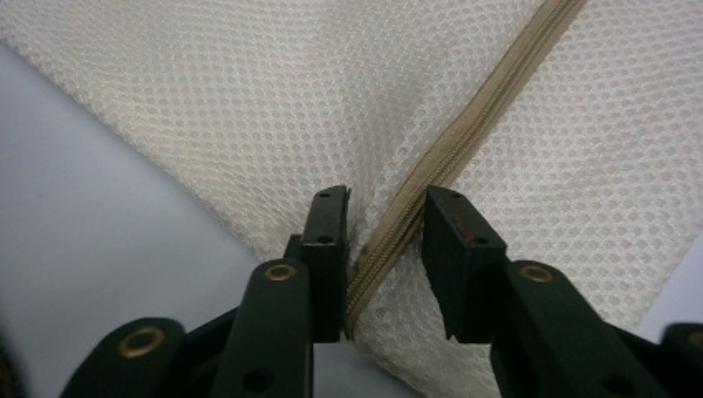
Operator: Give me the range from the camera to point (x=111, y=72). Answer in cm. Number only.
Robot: 13.5
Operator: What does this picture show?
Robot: A close-up view shows a black two-jaw gripper over cream mesh fabric, with a tan zipper running diagonally between the jaws and a plain pale surface underneath.
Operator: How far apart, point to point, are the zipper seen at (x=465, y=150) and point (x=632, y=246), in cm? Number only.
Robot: 5.1
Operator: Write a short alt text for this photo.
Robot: Black gripper jaws on either side of a tan zipper on cream mesh fabric.
